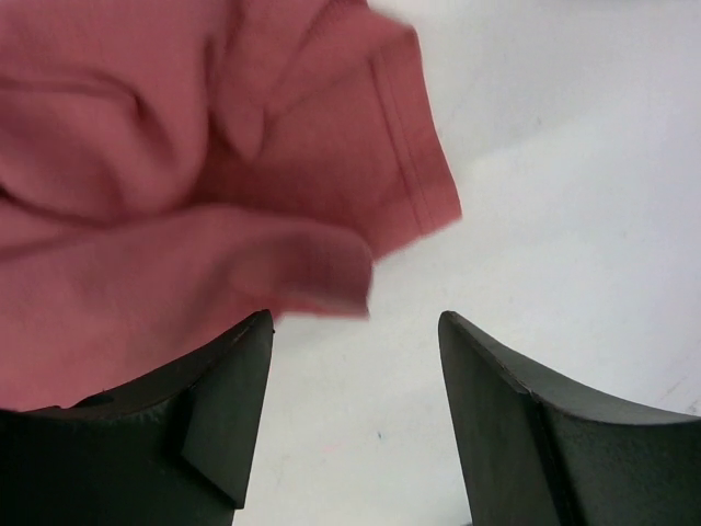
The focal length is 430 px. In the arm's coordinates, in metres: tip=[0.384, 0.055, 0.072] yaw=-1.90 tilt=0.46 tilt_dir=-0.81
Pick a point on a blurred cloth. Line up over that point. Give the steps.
Blurred cloth: at (164, 164)
Going straight down, the gripper lands at: (340, 284)
Error right in the image: about -0.057 m
Error up in the image: about 0.051 m
Image right, in the arm's axes = (cos(yaw), sin(yaw)) = (cos(-1.90), sin(-1.90)) = (-0.323, -0.946)
Image up, in the arm's axes = (-sin(yaw), cos(yaw)) = (0.946, -0.323)
Move = error right * image right + error up * image up = -0.057 * (-0.323, -0.946) + 0.051 * (0.946, -0.323) = (0.067, 0.037) m
New position = tip + move = (0.384, 0.055) + (0.067, 0.037) = (0.451, 0.092) m
Length of the move = sqrt(0.067^2 + 0.037^2) = 0.077 m
Lined up to begin with (within 0.02 m)? 0.077 >= 0.02, so no
